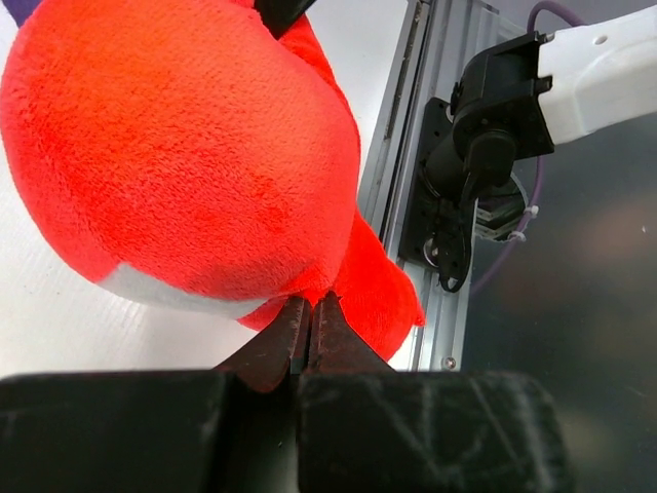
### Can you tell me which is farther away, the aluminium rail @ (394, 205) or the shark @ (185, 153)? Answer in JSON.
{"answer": "aluminium rail"}

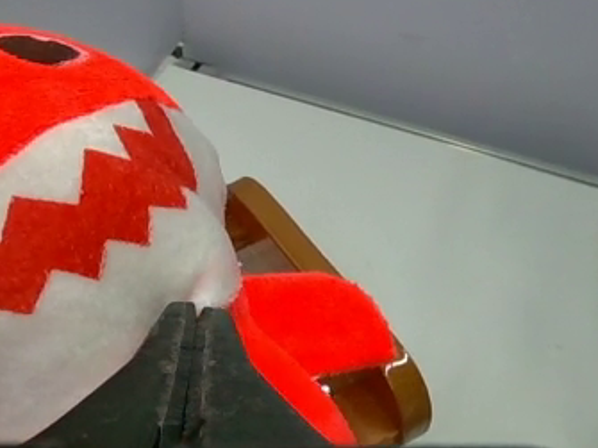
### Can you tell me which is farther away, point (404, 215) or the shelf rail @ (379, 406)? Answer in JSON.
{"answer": "point (404, 215)"}

